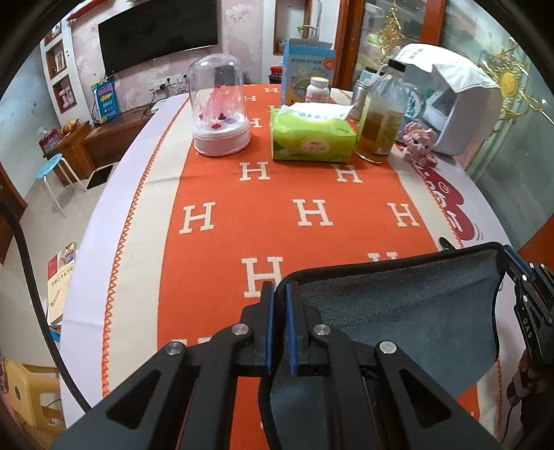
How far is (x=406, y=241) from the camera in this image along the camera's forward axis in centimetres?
26.0

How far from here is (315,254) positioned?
0.796 feet

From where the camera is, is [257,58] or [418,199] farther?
[257,58]

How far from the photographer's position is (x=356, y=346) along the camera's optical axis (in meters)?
0.069

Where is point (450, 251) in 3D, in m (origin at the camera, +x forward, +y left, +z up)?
(0.225, -0.246, -0.024)

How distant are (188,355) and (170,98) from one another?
2.610 feet

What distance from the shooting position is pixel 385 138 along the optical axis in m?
0.307

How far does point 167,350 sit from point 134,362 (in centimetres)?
17.2

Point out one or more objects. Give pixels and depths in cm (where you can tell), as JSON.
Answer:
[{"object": "yellow stool", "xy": [24, 391]}, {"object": "glass dome ornament", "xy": [218, 111]}, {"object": "towel", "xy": [398, 312], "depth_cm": 17.3}, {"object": "orange tablecloth", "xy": [312, 215], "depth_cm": 27.6}, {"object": "green tissue pack", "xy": [312, 135], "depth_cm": 29.8}]

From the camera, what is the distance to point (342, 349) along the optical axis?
0.064 meters

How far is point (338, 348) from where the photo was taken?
65mm

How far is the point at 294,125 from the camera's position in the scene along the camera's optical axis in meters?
0.298

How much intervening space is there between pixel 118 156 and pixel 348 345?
2.252m

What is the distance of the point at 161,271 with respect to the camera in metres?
0.219

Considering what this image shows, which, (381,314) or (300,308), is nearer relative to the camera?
(300,308)

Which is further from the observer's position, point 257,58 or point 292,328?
point 257,58

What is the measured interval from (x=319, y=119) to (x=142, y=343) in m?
0.390

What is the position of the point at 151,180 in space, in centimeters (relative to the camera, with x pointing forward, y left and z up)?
(30.7, 20.9, 9.0)
